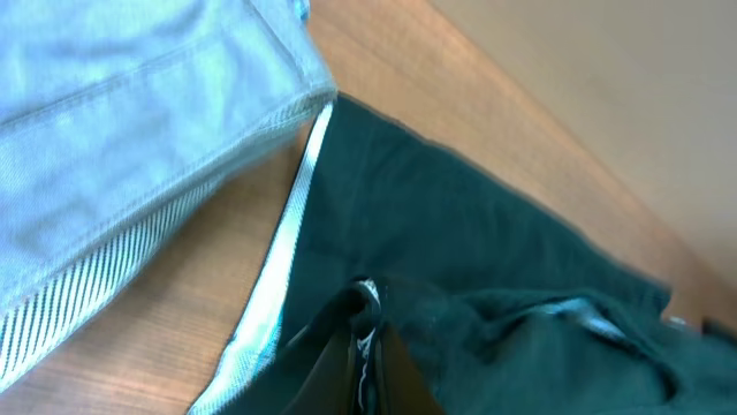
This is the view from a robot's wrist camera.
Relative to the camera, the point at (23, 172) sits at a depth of 4.3 inches.
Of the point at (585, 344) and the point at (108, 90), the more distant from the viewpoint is the point at (585, 344).
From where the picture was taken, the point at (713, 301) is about 25.3 inches away.
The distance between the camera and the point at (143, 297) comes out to 7.8 inches.
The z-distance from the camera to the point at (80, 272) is 5.3 inches.
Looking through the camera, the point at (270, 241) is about 9.5 inches away.
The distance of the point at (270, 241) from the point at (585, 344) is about 13.9 inches.
